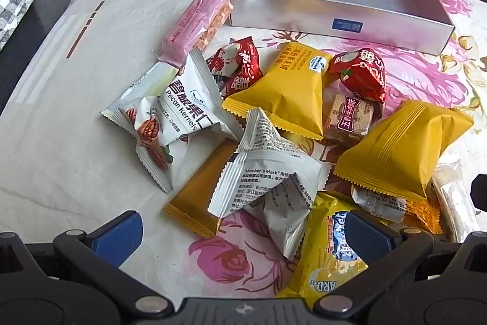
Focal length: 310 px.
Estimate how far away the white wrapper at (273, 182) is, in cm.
19.1
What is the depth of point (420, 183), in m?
0.177
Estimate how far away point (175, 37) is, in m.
0.282
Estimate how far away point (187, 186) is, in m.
0.227
